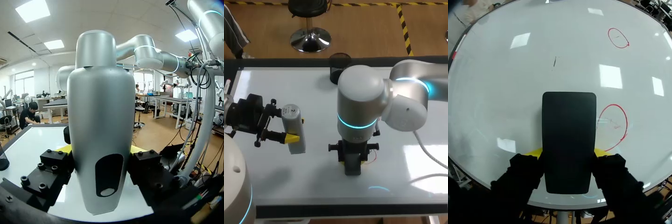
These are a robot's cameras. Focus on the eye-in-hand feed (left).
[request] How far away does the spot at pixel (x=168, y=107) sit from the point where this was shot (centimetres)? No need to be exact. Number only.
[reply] 481
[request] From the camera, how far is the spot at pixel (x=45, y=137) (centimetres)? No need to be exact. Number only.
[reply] 46
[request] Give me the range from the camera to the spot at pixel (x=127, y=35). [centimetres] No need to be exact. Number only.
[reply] 227
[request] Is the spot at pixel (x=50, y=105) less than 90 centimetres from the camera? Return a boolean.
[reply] False
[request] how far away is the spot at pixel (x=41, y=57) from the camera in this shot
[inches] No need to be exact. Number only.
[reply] 107
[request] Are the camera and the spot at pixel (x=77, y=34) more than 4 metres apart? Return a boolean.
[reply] False
